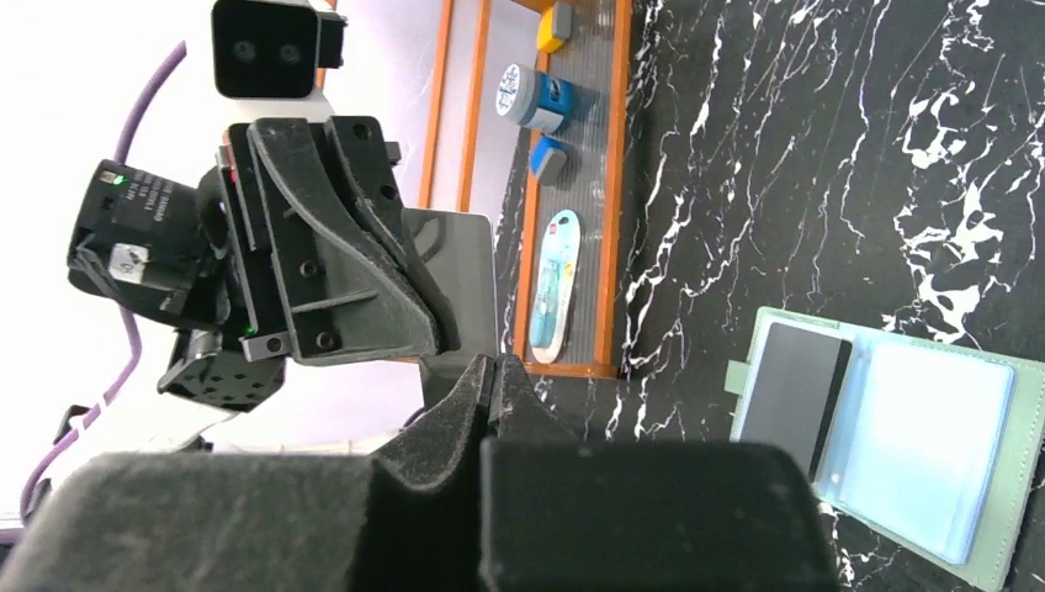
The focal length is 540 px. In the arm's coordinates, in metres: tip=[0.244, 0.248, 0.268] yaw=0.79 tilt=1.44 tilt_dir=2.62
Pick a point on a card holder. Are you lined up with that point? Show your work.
Card holder: pixel (963, 444)
Spot straight below the gripper: (956, 426)
Offset right in the image ≈ 0.000 m
Offset up in the image ≈ -0.008 m
Image right, in the arm's axes = (cos(yaw), sin(yaw)) = (cos(0.79), sin(0.79)) = (0.704, 0.710)
Image up, in the arm's axes = (-sin(yaw), cos(yaw)) = (-0.710, 0.704)
Move = offset right × image right + offset up × image up = 0.000 × (0.704, 0.710) + (-0.008) × (-0.710, 0.704) = (0.006, -0.006) m
Target = tip + move = (0.244, 0.248) + (0.006, -0.006) = (0.250, 0.242) m
Distance to move = √(0.006² + (-0.006)²) = 0.008 m
Lined up (within 0.02 m)? 0.008 < 0.02, so yes
